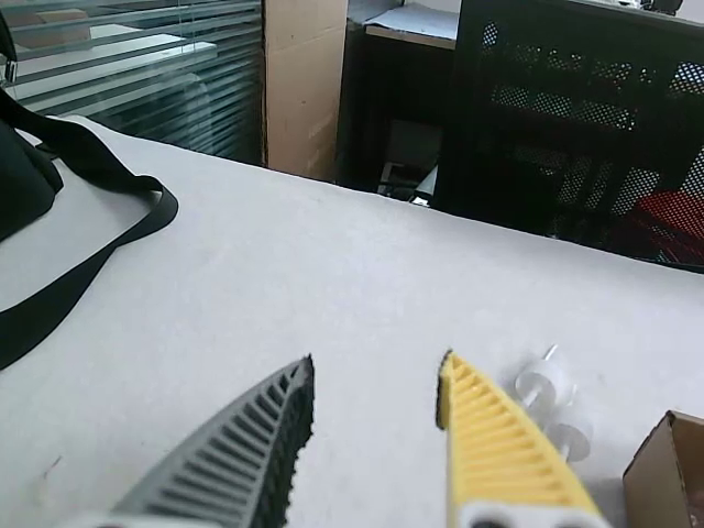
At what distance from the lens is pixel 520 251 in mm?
429

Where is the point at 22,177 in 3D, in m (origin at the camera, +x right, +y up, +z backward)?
(-0.234, 0.063, -0.352)

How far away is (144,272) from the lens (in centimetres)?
34.6

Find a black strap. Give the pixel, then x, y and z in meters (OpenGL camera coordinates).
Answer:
(106,252), at (-0.174, 0.010, -0.351)

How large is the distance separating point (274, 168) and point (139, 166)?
1.997 feet

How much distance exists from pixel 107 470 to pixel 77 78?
637 mm

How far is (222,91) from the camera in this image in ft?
3.287

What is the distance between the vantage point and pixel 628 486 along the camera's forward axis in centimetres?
23.7

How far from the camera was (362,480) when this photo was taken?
235 millimetres

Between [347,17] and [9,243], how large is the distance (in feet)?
3.661

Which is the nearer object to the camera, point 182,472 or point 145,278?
point 182,472

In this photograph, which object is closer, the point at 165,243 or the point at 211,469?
the point at 211,469

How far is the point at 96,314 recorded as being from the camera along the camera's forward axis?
307 millimetres

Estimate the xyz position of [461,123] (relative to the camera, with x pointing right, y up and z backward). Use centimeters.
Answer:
(12.7, 16.7, -58.3)

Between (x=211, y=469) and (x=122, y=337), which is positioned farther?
(x=122, y=337)

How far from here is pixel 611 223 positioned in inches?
22.80

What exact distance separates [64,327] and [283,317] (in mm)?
128

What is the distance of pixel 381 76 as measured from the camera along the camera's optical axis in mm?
1703
